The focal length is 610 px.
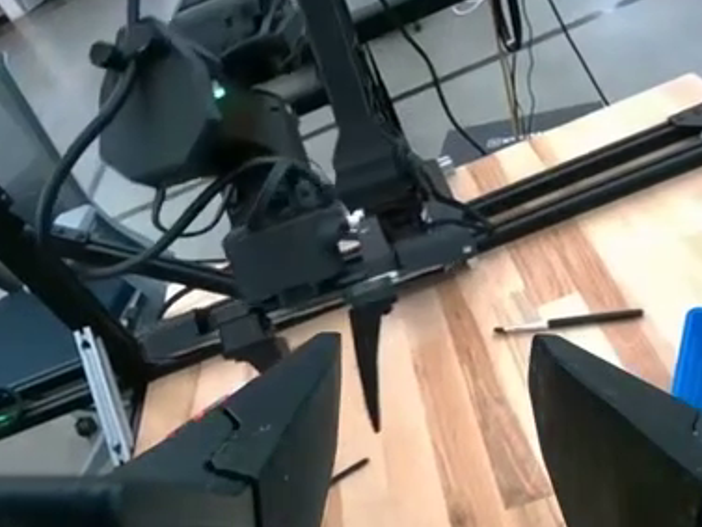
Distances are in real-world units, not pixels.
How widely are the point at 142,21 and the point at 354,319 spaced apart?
7.21 inches

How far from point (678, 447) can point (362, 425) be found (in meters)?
0.520

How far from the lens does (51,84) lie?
4340mm

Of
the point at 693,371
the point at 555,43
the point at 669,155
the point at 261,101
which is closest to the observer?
the point at 261,101

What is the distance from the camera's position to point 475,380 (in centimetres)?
55.0

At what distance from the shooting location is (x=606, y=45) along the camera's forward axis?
2479 millimetres

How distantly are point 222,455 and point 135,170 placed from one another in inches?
9.86

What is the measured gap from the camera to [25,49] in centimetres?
521.2

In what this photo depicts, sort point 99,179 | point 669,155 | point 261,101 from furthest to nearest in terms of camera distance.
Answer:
point 99,179, point 669,155, point 261,101

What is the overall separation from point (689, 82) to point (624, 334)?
16.05 inches

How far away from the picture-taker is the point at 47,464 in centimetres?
208.9

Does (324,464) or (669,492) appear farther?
(324,464)

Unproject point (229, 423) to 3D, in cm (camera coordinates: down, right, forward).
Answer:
(1.9, -1.4, 7.1)

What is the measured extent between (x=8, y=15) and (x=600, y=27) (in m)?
5.244

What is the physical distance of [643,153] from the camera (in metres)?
0.662

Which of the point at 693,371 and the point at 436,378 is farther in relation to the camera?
the point at 436,378

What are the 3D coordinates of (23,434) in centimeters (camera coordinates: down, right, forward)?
(62.5, -119.4, 226.4)

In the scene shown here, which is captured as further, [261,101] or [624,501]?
[261,101]

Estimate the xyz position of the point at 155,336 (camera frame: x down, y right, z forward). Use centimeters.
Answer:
(9.1, -24.4, 77.1)

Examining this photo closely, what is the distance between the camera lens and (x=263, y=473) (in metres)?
0.062

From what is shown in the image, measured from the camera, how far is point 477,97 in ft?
7.878

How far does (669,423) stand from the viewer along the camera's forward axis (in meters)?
0.069

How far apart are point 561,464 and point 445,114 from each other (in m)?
2.348
